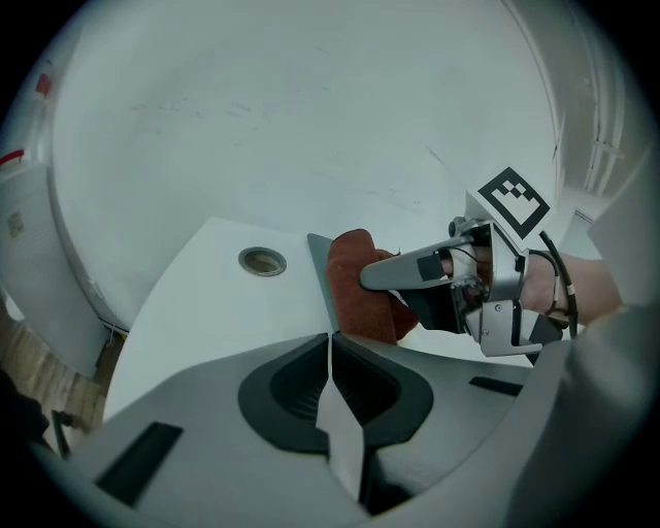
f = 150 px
- How much farther than the spot at (416,284) is the spot at (352,201) from the camera, in millimeters? Roughly is fine.
- 218 millimeters
- From where this photo was taken, how far away is the spot at (394,233), in millimeters? Roughly is fine.
- 420 millimeters
- At what distance from the camera does the spot at (325,189) appear, in millimeters? Roughly is fine.
- 310 millimeters
- how far apart the spot at (382,131) and the spot at (394,233)
Use millimeters. Roughly is fine.
- 261 millimeters
- Tell me the distance from the camera to the spot at (382,131). Use millimeters. Roughly is fine.
- 263 millimeters
